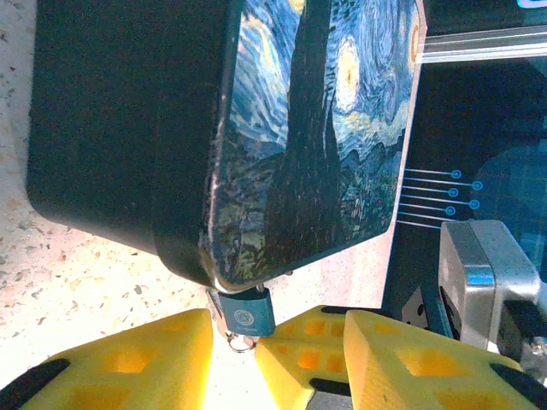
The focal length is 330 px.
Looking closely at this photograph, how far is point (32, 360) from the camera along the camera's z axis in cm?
10.7

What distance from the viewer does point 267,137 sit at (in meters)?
0.072

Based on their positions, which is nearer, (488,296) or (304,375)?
(488,296)

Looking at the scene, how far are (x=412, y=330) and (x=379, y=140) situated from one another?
0.295 feet

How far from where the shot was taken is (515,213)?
0.603 metres

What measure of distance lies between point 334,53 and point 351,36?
0.014 metres

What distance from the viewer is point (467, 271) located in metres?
0.117

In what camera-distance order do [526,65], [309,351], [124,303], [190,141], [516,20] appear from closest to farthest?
[190,141] → [124,303] → [309,351] → [516,20] → [526,65]

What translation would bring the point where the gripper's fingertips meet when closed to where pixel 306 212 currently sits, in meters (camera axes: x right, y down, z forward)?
(0.008, -0.032, 0.001)

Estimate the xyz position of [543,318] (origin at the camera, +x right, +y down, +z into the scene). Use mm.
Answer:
(86, 36, 104)

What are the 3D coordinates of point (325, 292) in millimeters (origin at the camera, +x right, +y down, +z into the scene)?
(54, 92, 347)

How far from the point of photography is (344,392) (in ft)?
0.458

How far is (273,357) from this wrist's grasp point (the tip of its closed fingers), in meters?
0.077

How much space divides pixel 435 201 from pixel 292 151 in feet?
2.203

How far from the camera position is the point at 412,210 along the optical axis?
69.1 centimetres

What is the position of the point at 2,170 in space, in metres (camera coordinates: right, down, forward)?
(-0.077, -0.010, 0.093)

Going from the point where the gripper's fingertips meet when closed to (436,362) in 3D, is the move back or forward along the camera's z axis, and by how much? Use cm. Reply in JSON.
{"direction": "back", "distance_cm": 2.4}

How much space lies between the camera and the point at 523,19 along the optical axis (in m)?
0.574

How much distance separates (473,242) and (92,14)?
0.146 m

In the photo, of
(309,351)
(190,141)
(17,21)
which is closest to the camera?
(190,141)

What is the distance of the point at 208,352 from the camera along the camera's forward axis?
8.8 centimetres

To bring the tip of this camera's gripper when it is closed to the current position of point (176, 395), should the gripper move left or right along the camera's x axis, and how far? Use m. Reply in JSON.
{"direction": "left", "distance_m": 0.020}

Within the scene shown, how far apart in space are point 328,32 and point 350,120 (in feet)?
0.103

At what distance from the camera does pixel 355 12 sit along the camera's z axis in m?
0.103

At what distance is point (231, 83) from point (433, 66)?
30.71 inches

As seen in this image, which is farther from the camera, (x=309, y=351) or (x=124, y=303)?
(x=309, y=351)
